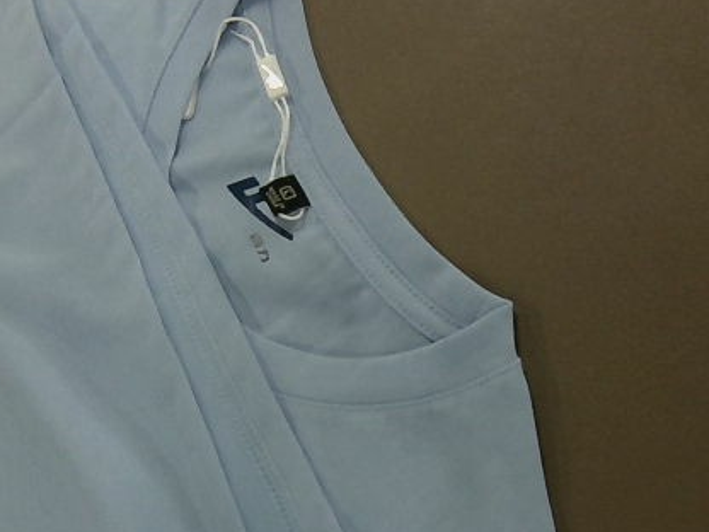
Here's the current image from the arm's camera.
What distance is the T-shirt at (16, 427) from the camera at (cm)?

33.1

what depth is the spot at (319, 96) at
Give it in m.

0.304

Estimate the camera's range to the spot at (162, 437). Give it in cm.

30.3

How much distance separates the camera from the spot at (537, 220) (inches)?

10.5

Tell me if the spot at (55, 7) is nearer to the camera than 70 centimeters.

Yes

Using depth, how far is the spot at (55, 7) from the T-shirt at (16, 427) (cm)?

18.7

